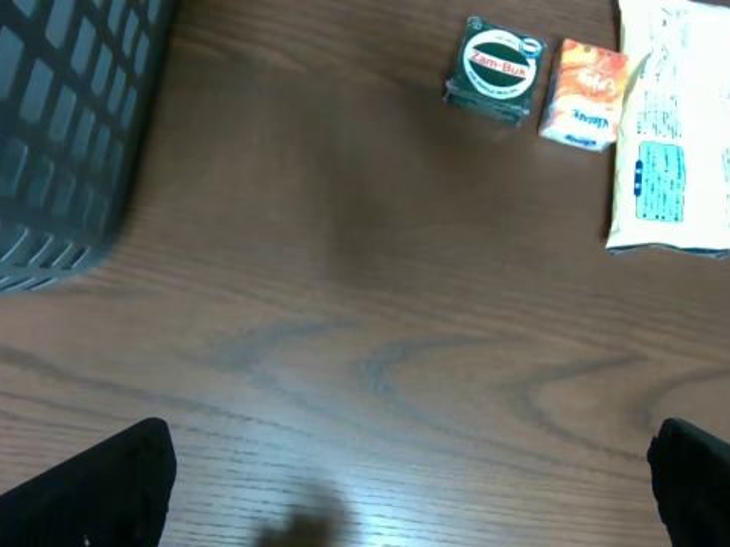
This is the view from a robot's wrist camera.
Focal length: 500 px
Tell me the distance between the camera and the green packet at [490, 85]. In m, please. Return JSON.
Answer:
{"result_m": 0.360}
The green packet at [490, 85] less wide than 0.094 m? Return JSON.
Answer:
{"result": true}
